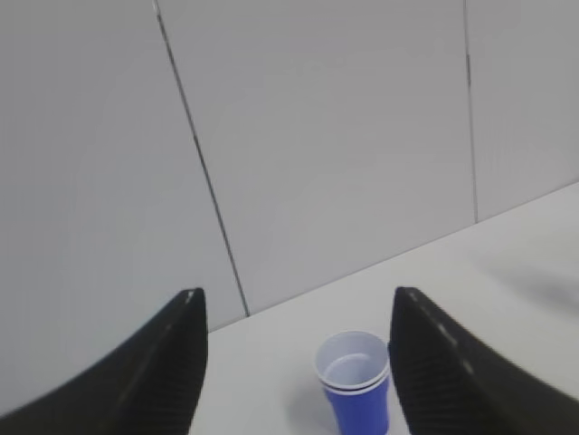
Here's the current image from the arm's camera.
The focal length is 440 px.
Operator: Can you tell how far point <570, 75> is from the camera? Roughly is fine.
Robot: 70 cm
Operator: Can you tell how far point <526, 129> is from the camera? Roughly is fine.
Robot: 71 cm
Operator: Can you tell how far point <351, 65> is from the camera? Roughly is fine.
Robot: 58 cm
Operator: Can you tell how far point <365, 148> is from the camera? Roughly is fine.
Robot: 63 cm
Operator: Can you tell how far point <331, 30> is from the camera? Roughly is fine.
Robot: 56 cm
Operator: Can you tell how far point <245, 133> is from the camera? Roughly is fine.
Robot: 57 cm
